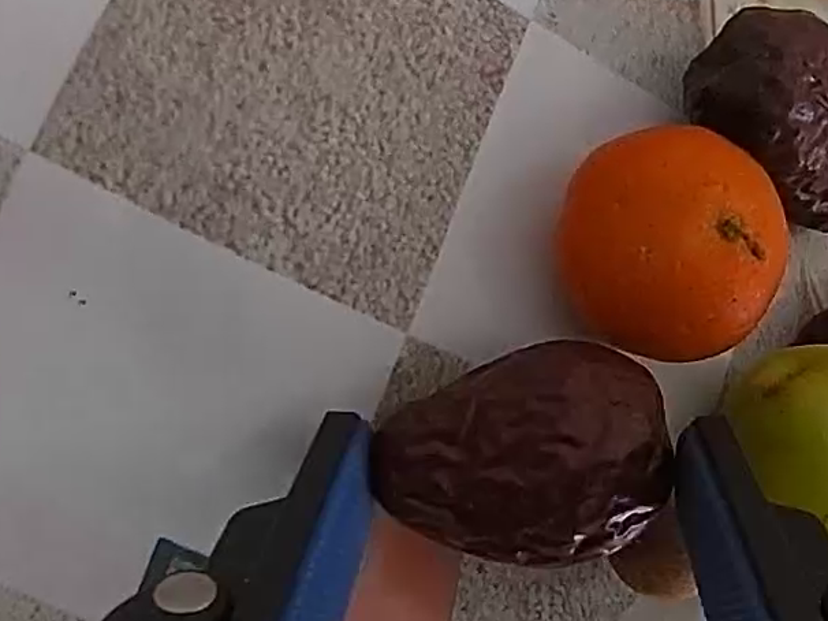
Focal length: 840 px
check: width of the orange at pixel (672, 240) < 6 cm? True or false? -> true
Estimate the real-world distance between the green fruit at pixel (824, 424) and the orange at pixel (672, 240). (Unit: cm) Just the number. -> 4.3
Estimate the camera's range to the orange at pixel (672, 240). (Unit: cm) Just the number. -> 12.4
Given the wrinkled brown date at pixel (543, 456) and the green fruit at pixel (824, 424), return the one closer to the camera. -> wrinkled brown date
